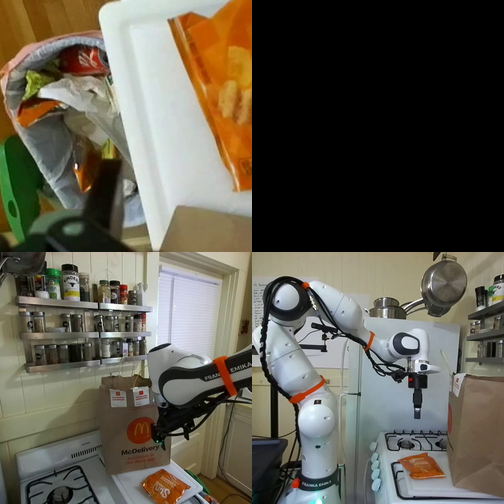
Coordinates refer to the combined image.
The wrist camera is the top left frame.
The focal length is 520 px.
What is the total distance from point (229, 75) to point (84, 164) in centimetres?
70.4

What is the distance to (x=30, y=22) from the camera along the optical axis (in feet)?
4.787

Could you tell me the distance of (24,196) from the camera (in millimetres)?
1206

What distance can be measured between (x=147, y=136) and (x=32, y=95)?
578mm

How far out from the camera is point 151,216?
0.426 meters

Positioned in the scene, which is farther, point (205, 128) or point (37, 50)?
point (37, 50)

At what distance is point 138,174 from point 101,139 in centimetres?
64.7

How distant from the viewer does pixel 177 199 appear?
0.412 meters

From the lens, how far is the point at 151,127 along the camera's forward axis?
15.65 inches

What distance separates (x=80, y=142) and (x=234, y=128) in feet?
2.402

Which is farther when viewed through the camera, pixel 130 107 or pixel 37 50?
pixel 37 50

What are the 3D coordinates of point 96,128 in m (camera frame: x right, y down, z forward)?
(-0.057, 0.006, 1.058)

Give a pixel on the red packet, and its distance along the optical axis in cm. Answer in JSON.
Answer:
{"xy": [83, 61], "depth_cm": 94.2}

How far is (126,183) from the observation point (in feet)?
3.283

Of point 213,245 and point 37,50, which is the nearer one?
point 213,245

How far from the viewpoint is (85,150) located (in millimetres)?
1052

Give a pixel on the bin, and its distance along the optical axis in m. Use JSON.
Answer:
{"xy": [27, 63], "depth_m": 0.919}

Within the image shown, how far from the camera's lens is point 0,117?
5.280 feet

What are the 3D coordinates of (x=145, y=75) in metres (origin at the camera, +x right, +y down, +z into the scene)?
(0.015, -0.037, 0.384)
